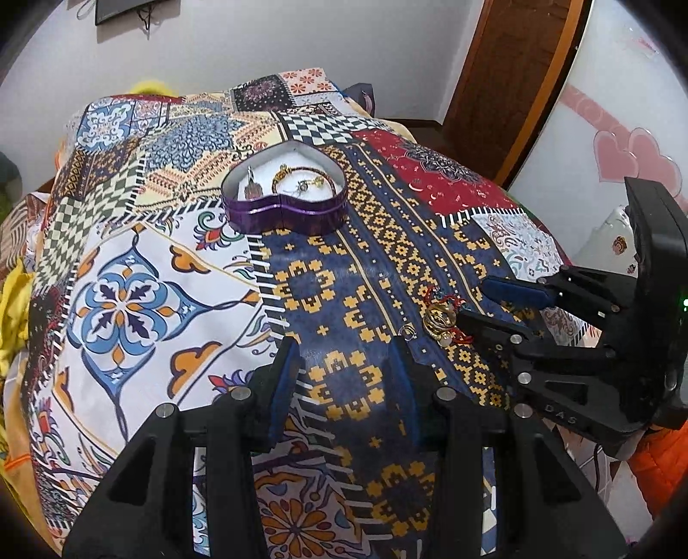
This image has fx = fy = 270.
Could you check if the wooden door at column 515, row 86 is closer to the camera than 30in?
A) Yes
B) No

B

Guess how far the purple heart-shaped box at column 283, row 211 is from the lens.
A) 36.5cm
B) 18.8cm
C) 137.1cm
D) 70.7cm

B

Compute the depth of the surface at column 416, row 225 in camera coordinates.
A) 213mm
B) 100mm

A

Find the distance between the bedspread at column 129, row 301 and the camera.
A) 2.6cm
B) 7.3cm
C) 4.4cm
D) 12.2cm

D

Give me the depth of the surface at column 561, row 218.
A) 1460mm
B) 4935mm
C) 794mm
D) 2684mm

C

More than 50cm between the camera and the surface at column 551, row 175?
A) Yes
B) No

A

